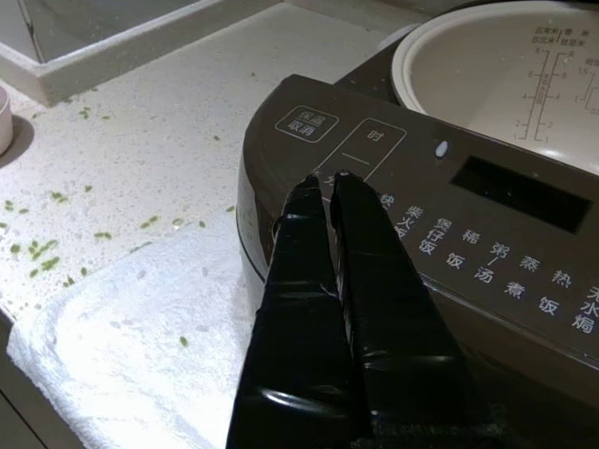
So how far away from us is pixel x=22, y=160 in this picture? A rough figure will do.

~51 centimetres

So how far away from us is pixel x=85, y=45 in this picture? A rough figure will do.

~59 centimetres

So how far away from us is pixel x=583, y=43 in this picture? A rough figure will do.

~37 centimetres

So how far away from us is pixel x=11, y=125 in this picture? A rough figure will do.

~52 centimetres

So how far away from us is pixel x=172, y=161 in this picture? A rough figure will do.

~51 centimetres

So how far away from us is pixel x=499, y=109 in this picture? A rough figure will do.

~40 centimetres

